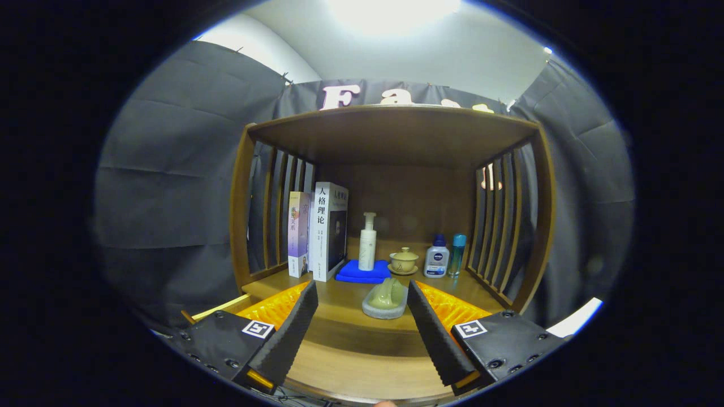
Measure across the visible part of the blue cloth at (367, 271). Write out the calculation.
True size ~ 12.6 cm
Endpoints: (339, 271), (389, 271)
Size in pixels = 389 - 339 = 50 px
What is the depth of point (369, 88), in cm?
123.7
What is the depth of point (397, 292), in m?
0.300
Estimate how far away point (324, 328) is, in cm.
23.8
